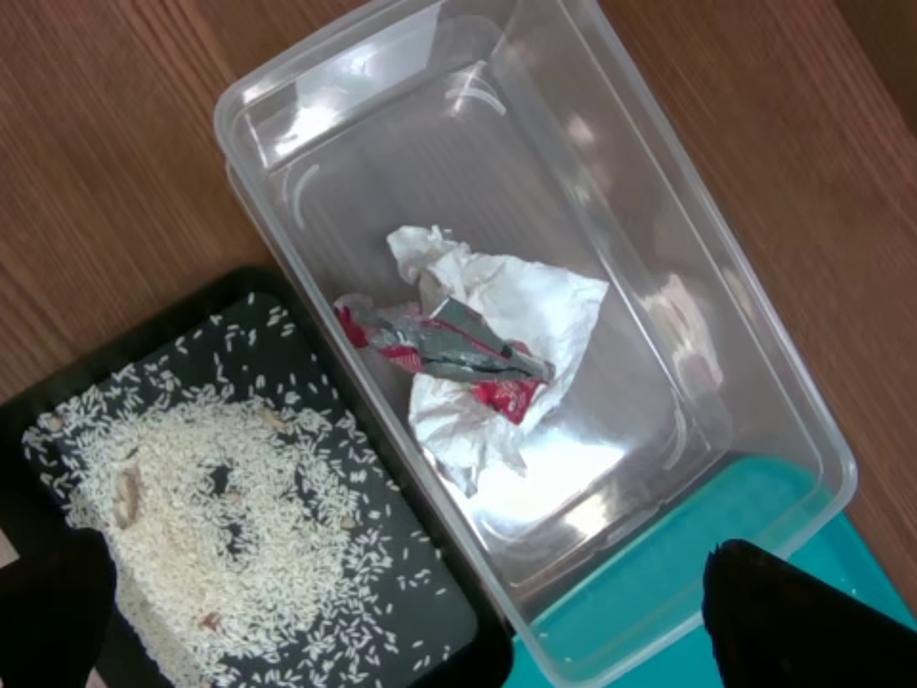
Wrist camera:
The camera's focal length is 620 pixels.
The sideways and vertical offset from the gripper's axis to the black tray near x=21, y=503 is 21.4 centimetres left and 15.4 centimetres down.
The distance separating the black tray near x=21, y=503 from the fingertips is 32.7 centimetres.
